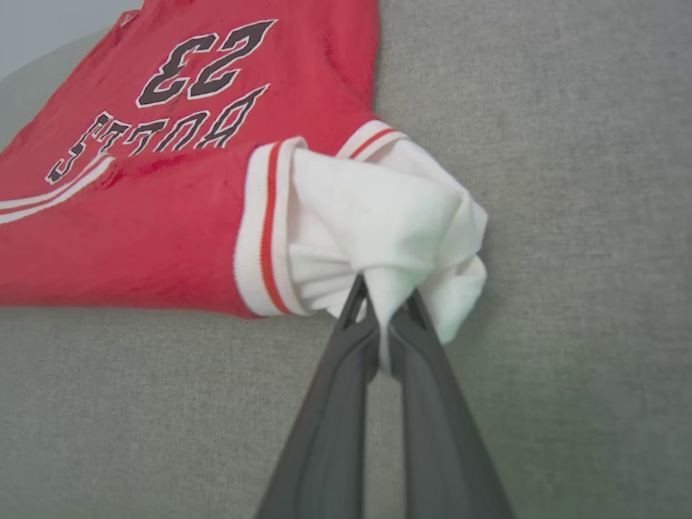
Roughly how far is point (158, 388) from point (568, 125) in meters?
0.218

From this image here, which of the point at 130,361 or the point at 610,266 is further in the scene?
the point at 130,361

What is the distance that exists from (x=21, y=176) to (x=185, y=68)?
0.158 meters

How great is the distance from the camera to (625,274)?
113 mm

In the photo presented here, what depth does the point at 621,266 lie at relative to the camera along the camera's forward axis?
114 millimetres

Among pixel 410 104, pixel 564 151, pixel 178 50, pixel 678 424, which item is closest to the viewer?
pixel 678 424

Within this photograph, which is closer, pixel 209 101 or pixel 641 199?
pixel 641 199

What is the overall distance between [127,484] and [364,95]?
215 millimetres

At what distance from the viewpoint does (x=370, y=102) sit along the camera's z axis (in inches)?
7.14

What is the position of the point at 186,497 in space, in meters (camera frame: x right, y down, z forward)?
(-0.066, 0.098, 0.149)

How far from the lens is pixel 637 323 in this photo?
0.351 feet

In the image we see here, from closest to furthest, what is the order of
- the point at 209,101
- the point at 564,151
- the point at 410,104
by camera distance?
the point at 564,151 → the point at 410,104 → the point at 209,101

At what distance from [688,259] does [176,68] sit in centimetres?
32.1

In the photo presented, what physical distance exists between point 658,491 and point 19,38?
105.4cm

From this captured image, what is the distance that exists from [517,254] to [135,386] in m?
0.184

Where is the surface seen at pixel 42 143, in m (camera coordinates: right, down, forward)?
(-0.250, -0.096, 0.302)

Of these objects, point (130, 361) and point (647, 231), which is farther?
point (130, 361)

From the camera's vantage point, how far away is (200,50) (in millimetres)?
263

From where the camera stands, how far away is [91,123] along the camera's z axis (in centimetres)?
27.9

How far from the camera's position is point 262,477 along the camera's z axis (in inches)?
5.49

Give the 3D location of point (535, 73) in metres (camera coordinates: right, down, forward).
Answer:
(0.089, -0.088, 0.155)

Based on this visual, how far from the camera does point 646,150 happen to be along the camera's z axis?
0.409 ft

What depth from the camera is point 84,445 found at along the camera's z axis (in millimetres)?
178
